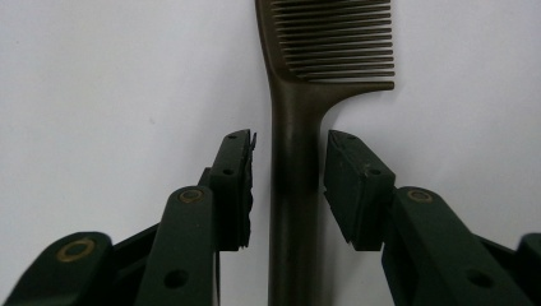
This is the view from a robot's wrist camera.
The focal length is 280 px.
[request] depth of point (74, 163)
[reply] 15.3 cm
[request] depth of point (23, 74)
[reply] 15.8 cm
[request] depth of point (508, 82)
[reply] 9.5 cm
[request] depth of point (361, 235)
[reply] 7.5 cm
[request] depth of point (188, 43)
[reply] 12.7 cm
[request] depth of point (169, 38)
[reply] 13.0 cm
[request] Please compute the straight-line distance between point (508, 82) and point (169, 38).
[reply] 13.8 cm
